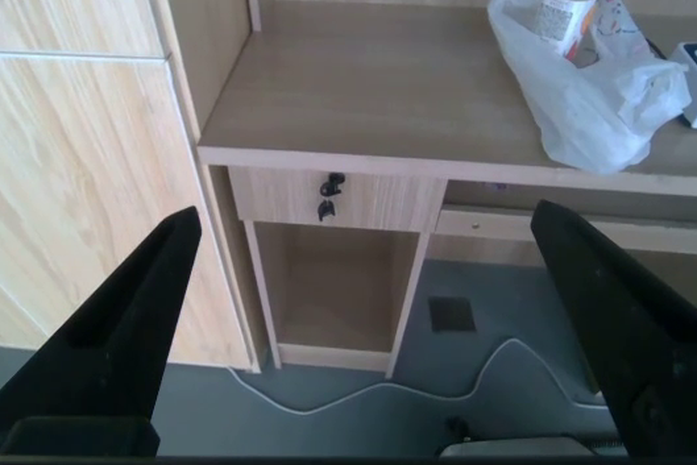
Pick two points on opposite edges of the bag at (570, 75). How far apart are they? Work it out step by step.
Physical size ≈ 15.9 cm
Opposite edges: (524, 96), (646, 42)
Apparent size = sqrt((646 - 524)^2 + (96 - 42)^2) = 133 px
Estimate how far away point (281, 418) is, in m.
0.916
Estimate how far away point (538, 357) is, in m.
0.993
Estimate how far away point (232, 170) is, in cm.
52.7
